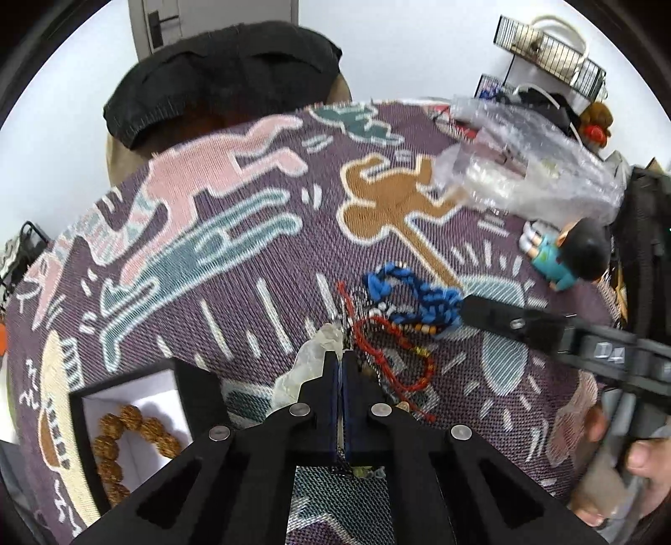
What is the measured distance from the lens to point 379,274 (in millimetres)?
189

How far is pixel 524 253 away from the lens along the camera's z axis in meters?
0.227

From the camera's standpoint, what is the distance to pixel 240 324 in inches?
6.98

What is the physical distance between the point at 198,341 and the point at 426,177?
27.9 centimetres

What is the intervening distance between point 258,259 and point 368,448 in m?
0.171

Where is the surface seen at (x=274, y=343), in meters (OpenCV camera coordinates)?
(-0.044, 0.036, 0.173)

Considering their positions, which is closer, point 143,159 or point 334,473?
point 334,473

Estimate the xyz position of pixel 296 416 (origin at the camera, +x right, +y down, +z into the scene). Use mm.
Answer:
(-13, 40, 76)

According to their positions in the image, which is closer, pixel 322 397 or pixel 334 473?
pixel 322 397

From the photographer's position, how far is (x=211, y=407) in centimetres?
12.4

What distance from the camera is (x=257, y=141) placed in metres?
0.265

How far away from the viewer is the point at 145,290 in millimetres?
184

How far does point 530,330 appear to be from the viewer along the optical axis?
0.098 m

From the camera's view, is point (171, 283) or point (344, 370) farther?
point (171, 283)

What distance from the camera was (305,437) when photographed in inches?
2.81

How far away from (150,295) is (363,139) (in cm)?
29.9

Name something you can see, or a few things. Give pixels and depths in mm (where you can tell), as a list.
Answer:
- blue braided bracelet [424,294]
- red cord bracelet [394,356]
- clear plastic bag [524,168]
- pale organza pouch [306,369]: 145 mm
- brown bead bracelet [130,436]
- black garment [222,76]

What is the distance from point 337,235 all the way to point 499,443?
217mm
